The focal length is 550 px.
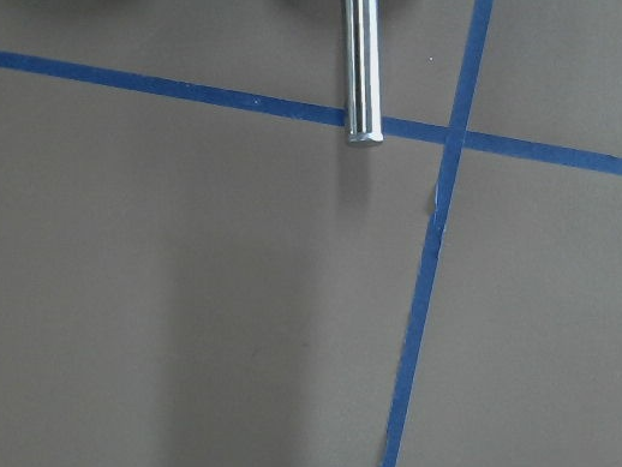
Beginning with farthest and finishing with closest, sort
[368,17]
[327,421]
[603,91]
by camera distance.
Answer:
1. [327,421]
2. [603,91]
3. [368,17]

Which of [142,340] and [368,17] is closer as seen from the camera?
[368,17]

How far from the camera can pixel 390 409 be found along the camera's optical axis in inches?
13.26

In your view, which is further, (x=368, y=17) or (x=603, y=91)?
(x=603, y=91)

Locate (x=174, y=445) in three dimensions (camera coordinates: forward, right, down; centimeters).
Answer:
(35.2, -8.6, 13.4)

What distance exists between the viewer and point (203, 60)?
33.1cm

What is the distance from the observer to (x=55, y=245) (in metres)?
0.350

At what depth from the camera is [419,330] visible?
0.331 metres

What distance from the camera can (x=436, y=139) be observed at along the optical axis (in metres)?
0.321

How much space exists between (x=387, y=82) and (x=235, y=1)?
10.1 cm

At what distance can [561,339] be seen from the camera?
0.324 m

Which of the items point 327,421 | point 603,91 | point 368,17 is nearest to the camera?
point 368,17

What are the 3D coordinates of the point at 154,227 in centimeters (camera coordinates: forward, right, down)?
(34.3, -9.7, -0.4)

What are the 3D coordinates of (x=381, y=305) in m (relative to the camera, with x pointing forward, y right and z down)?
(0.332, 0.042, 0.043)

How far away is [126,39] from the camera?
0.335m

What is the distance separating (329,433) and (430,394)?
6.6cm

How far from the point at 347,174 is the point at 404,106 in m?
0.051

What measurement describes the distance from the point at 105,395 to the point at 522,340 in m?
0.260

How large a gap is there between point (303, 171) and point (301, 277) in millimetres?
64

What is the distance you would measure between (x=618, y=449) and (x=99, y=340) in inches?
12.63

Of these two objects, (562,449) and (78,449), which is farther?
(78,449)

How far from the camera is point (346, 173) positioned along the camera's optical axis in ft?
1.077

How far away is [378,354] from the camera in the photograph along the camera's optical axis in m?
0.335
